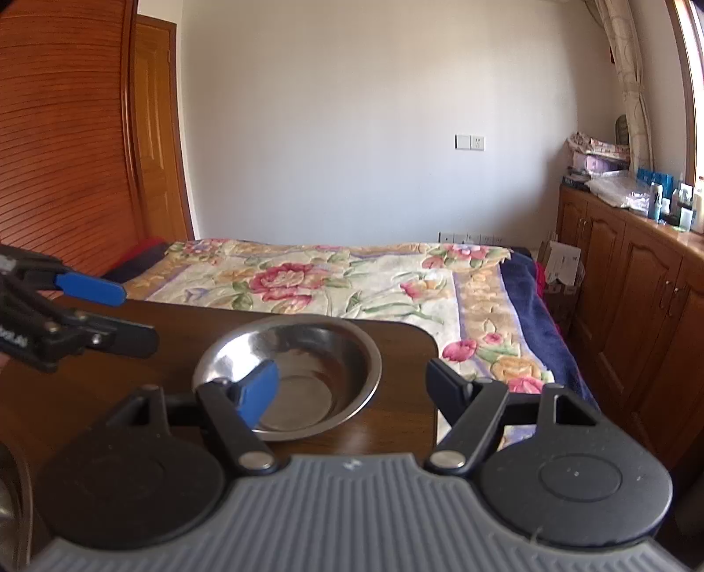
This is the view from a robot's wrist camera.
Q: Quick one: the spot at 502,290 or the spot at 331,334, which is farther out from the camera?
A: The spot at 502,290
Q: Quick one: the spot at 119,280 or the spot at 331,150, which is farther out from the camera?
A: The spot at 331,150
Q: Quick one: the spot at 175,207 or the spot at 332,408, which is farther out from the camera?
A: The spot at 175,207
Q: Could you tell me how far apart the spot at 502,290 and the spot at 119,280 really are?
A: 130.1 cm
